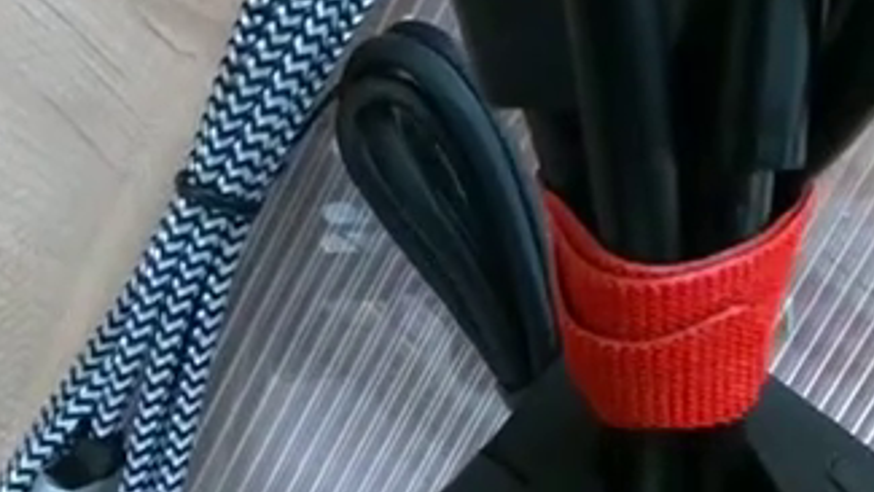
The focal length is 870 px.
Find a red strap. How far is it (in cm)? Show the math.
Location: (665, 326)
Edge pixels: (559, 312), (782, 310)
Size in pixels = √((782 - 559)² + (312 - 310)²) = 223 px
Actual size ≈ 1.9 cm
Depth = focal length · actual size / size in pixels = 870 · 1.9 / 223 = 7.4 cm
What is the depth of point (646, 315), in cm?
7.0
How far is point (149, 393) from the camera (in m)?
0.13
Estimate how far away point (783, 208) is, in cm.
7.2
